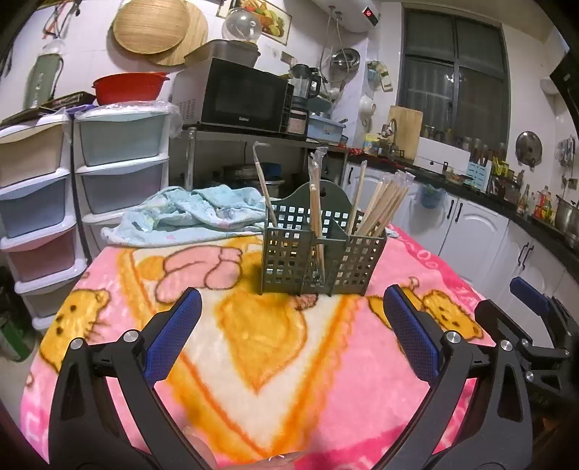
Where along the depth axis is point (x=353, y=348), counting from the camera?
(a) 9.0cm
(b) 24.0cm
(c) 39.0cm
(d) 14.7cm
(b) 24.0cm
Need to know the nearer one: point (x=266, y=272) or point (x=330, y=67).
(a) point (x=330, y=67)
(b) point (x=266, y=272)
(b) point (x=266, y=272)
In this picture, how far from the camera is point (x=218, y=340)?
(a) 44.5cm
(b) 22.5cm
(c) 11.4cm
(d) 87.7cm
(b) 22.5cm
